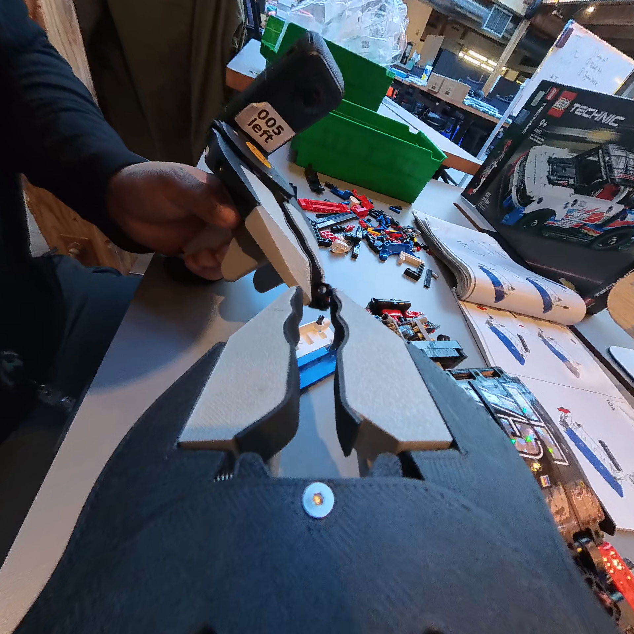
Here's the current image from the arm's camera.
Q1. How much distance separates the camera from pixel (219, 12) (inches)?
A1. 31.3 inches

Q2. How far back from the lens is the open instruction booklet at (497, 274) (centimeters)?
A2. 37.2 centimeters

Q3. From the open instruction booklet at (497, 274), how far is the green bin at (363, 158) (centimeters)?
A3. 33.0 centimeters

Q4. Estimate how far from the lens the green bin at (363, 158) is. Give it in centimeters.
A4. 51.5 centimeters

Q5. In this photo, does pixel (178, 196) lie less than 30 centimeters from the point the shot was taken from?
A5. yep

